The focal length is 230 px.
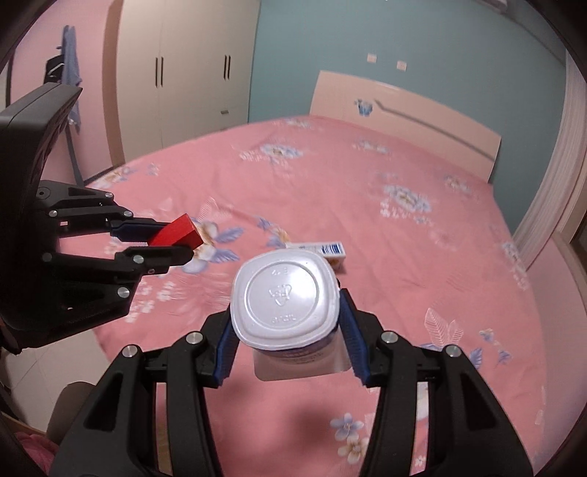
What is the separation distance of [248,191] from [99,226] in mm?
573

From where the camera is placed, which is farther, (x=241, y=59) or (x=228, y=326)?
(x=241, y=59)

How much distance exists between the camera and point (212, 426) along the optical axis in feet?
0.66

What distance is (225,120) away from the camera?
2.22 m

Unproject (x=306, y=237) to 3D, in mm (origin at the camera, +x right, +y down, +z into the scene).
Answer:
(36, -7, 539)

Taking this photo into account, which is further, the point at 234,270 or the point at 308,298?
the point at 234,270

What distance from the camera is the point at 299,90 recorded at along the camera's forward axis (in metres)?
1.96

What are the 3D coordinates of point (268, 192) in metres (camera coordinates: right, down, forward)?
(-0.071, -0.147, 0.681)

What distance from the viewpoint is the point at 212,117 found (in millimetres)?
2050

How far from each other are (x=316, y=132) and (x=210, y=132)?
135.4 centimetres

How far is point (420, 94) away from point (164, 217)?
2041mm

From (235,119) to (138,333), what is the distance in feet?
8.61

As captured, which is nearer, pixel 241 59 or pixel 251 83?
pixel 241 59

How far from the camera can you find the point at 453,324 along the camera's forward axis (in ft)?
1.21

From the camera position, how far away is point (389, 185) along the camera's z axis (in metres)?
0.87

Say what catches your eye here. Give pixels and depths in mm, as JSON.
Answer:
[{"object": "cream wardrobe", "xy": [191, 73], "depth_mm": 1528}]

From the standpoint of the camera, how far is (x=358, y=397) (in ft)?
0.86

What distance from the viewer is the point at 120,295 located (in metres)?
0.09
